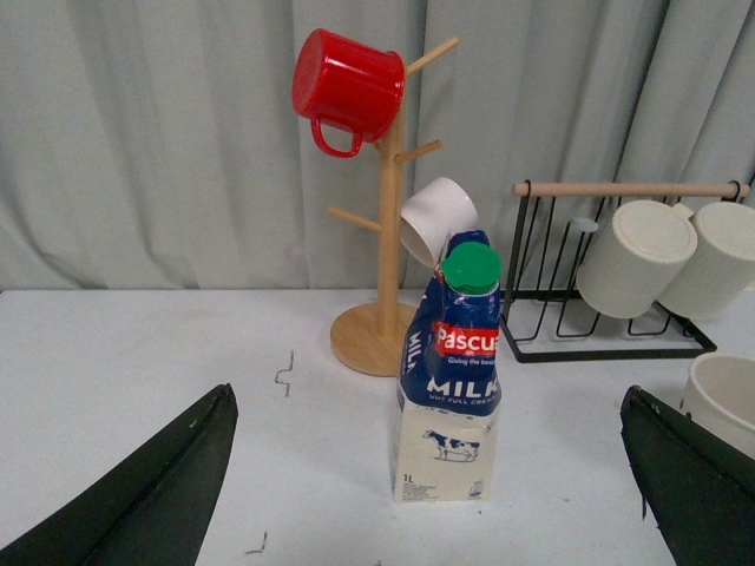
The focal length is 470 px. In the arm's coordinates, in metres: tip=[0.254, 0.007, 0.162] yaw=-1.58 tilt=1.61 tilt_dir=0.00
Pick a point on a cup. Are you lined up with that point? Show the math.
Cup: pixel (347, 87)
Going straight down, the gripper lands: below the image
Offset right in the image: about -0.033 m
Offset up in the image: about 0.301 m
Image right, in the arm's axes = (cos(yaw), sin(yaw)) = (cos(-1.58), sin(-1.58)) = (-0.009, -1.000)
Image up, in the arm's axes = (-sin(yaw), cos(yaw)) = (1.000, -0.009)
Move = offset right * image right + offset up * image up = -0.033 * (-0.009, -1.000) + 0.301 * (1.000, -0.009) = (0.301, 0.030) m
New position = tip + move = (0.254, 0.007) + (0.301, 0.030) = (0.555, 0.037) m
Distance to move = sqrt(0.301^2 + 0.030^2) = 0.302 m
Lined up (within 0.02 m)? 0.302 >= 0.02, so no
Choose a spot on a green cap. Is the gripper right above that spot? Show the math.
Green cap: pixel (470, 265)
Going straight down, the gripper lands: below the image
Offset right in the image: about 0.045 m
Offset up in the image: about 0.158 m
Image right, in the arm's axes = (cos(yaw), sin(yaw)) = (cos(-1.58), sin(-1.58)) = (-0.009, -1.000)
Image up, in the arm's axes = (-sin(yaw), cos(yaw)) = (1.000, -0.009)
Move = offset right * image right + offset up * image up = 0.045 * (-0.009, -1.000) + 0.158 * (1.000, -0.009) = (0.158, -0.046) m
New position = tip + move = (0.254, 0.007) + (0.158, -0.046) = (0.412, -0.039) m
Distance to move = sqrt(0.158^2 + (-0.046)^2) = 0.165 m
Lined up (within 0.02 m)? 0.165 >= 0.02, so no
